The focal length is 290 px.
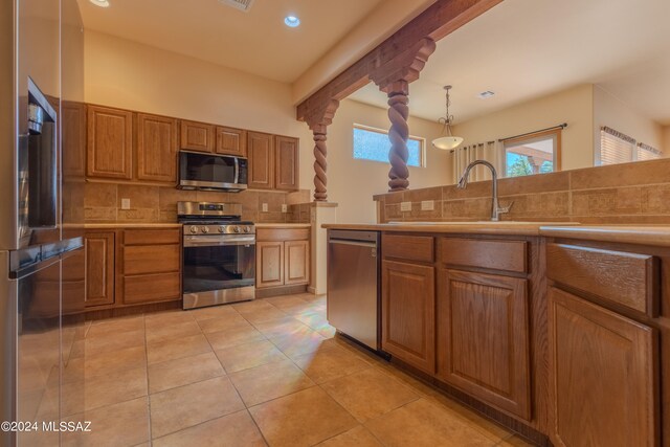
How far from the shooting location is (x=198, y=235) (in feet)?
10.6

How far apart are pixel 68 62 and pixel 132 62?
2981mm

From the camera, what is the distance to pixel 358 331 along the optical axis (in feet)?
7.00

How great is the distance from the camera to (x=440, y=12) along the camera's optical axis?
2426mm

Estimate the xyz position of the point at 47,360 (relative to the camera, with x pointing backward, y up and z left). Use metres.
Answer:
(-0.78, -0.36, 0.76)

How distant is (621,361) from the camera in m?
0.74

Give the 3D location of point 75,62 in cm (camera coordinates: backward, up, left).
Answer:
(-125, 69, 111)

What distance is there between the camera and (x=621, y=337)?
743 mm

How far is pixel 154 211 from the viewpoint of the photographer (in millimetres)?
3578

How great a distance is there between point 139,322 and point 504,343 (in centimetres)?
303

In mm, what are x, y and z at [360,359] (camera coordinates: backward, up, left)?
(-2016, -935, -176)

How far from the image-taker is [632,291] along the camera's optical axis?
0.70 m

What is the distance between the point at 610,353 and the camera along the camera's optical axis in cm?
78

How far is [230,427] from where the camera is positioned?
1344mm

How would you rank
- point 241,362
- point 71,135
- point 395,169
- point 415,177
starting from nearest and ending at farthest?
point 71,135, point 241,362, point 395,169, point 415,177

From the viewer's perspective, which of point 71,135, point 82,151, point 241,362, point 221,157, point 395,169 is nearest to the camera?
point 71,135

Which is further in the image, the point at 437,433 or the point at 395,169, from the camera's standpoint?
the point at 395,169

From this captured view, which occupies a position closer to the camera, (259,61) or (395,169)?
(395,169)

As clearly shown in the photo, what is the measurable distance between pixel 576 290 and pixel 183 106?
13.6 feet

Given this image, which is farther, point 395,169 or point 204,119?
point 204,119

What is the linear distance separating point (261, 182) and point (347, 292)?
2.36 meters

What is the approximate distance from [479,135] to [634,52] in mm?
2530

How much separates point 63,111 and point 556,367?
1.93 m
